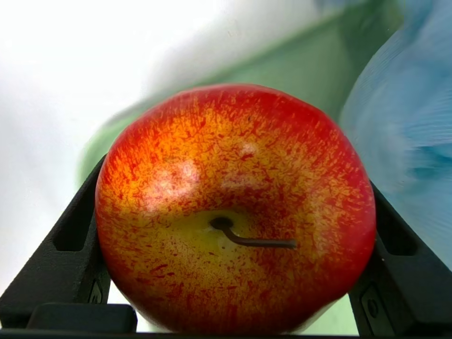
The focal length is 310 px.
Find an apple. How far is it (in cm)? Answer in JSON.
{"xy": [236, 204], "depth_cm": 6.8}
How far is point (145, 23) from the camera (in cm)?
17.0
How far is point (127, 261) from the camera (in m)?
0.07
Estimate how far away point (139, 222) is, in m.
0.07
